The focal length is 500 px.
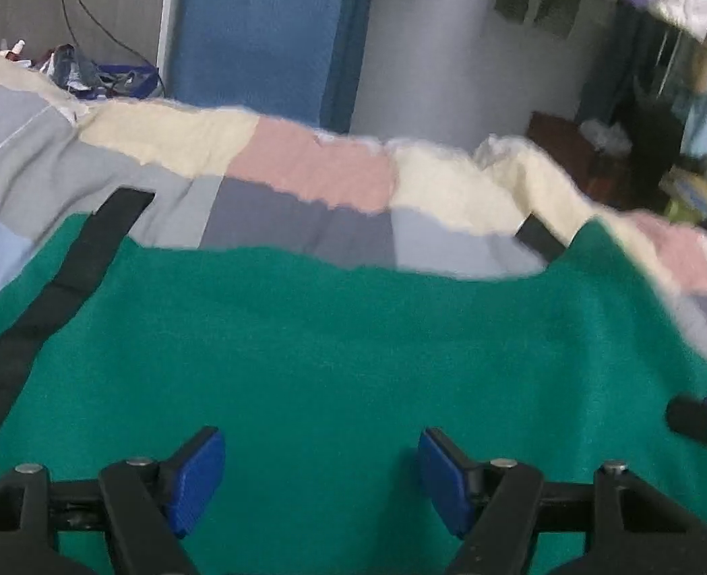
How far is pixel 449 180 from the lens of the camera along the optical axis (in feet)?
1.93

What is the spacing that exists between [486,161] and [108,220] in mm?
495

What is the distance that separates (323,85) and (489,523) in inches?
49.88

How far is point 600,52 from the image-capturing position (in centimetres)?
208.1

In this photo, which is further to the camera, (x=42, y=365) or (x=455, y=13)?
(x=455, y=13)

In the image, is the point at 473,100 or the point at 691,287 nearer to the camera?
the point at 691,287

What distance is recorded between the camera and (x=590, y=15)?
1.95 metres

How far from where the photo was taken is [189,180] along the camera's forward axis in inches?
19.87

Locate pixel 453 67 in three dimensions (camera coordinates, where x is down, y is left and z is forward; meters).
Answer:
(-1.027, -0.471, 2.170)

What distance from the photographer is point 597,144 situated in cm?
195.0

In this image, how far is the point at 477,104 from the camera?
7.516 feet

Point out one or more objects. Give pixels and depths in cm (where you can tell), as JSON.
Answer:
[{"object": "green garment", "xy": [337, 343]}, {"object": "black strap", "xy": [54, 296], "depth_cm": 27.2}]

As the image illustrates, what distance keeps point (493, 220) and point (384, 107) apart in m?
1.90

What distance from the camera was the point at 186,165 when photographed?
52.6 centimetres

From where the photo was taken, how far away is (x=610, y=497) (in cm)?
8.2

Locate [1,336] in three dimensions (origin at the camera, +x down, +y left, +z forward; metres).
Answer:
(0.024, 0.197, 0.233)

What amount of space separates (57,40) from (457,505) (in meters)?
1.39

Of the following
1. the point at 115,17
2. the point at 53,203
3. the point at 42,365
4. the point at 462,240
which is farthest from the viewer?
the point at 115,17
